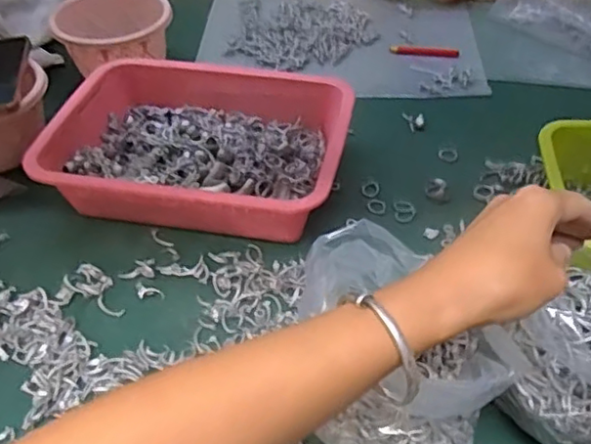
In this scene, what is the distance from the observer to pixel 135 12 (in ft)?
2.879

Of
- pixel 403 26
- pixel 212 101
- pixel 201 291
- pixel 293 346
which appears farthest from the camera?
pixel 403 26

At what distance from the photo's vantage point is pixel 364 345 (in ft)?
0.879

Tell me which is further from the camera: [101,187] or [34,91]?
[34,91]

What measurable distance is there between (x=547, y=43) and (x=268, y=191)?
52.2cm

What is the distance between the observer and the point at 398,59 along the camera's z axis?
86.9cm

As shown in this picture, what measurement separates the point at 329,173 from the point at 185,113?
219mm

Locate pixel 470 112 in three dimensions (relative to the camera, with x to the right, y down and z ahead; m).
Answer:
(0.219, -0.136, 0.782)

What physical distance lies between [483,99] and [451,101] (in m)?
0.041

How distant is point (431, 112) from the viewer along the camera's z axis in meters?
0.782

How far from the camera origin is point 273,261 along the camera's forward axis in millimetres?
614

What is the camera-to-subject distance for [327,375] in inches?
10.29

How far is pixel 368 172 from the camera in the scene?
709 millimetres

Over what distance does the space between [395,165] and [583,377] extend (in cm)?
37.0

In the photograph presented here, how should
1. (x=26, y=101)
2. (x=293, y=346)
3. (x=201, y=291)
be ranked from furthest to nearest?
(x=26, y=101) > (x=201, y=291) > (x=293, y=346)

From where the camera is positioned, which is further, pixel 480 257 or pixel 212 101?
pixel 212 101

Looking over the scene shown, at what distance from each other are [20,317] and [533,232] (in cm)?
46.2

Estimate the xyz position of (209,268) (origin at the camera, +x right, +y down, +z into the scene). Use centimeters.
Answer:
(-8.3, 4.5, 61.2)

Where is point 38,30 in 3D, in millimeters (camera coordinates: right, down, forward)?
(-339, -252, 865)

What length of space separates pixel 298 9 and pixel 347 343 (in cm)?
79.2

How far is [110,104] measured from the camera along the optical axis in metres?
0.733

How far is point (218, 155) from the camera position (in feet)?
2.163
